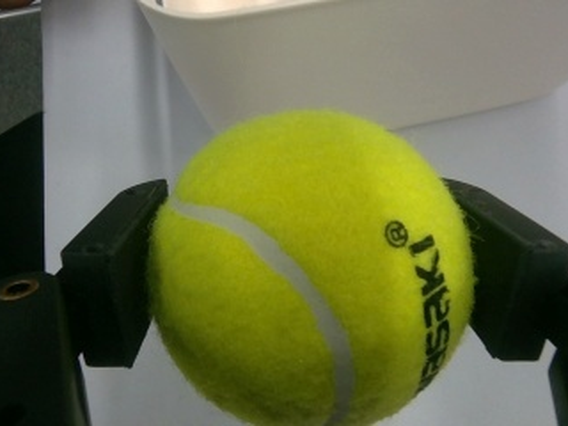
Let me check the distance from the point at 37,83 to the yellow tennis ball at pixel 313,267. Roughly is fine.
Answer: 128 centimetres
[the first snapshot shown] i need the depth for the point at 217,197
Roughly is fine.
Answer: 7 centimetres
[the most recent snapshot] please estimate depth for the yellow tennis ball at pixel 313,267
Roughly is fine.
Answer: 6 centimetres
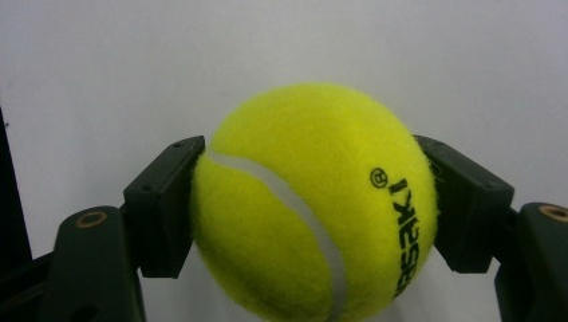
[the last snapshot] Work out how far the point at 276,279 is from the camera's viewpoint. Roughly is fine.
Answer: 7 centimetres
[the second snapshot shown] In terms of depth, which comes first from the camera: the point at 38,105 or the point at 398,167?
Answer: The point at 398,167
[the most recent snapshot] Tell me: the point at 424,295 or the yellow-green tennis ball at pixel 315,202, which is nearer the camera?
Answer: The yellow-green tennis ball at pixel 315,202
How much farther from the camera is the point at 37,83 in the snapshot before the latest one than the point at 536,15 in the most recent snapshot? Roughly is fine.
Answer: 94 centimetres
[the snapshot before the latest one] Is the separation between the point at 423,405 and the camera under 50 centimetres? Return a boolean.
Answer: True
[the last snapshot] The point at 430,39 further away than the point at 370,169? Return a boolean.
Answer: True
